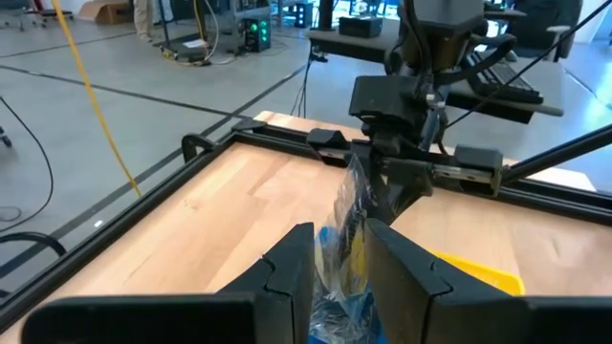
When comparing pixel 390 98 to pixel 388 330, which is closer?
pixel 388 330

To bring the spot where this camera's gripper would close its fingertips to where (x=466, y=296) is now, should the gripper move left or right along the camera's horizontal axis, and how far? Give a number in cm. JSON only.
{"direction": "right", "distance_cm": 2.0}

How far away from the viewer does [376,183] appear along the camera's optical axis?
28.1 centimetres

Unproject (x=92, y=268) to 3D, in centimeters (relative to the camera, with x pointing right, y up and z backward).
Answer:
(-27.3, -11.8, -38.7)

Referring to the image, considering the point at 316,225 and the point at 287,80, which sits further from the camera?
the point at 287,80

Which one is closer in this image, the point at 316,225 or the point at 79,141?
the point at 316,225

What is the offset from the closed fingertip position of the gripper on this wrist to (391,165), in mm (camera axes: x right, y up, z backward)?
(62, 27, -160)

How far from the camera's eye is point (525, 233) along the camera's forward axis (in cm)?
47.7

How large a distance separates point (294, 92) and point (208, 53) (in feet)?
5.807

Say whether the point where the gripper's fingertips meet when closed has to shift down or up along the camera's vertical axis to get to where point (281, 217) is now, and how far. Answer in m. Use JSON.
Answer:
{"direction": "down", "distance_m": 0.047}

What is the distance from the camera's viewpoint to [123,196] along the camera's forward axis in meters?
1.808

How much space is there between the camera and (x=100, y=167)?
202.6cm

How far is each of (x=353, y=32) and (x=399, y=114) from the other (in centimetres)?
86.5

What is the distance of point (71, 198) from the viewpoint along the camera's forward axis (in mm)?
1762

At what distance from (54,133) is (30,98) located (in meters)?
0.914

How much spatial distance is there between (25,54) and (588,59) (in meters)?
7.220

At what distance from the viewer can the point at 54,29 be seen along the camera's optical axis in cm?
514.5

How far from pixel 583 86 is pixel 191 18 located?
5.185 meters

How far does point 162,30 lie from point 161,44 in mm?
516

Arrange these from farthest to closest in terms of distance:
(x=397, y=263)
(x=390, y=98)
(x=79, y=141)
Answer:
(x=79, y=141), (x=390, y=98), (x=397, y=263)

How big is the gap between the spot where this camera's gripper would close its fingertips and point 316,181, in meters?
0.459

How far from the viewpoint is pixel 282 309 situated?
51 mm

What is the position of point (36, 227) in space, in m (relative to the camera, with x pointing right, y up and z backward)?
(-1.385, -0.270, -1.562)

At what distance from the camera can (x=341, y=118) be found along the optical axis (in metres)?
2.733

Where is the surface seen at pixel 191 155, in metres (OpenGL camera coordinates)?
(-0.237, 0.040, -0.627)

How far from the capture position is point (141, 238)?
432mm

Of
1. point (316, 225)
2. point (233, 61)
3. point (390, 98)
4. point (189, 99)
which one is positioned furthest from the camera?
point (233, 61)
